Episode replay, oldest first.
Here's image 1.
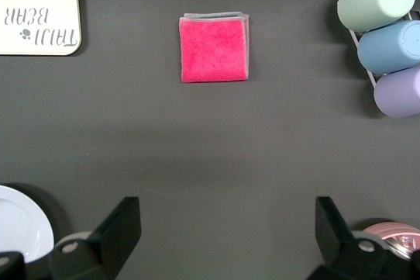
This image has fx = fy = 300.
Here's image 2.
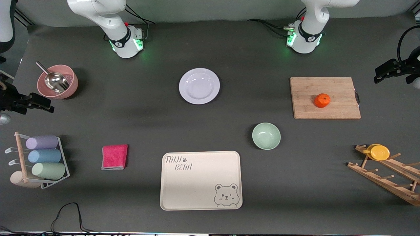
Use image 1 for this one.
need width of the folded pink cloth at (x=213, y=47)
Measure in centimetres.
12 centimeters
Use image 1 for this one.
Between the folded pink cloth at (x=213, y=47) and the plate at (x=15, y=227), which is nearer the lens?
the folded pink cloth
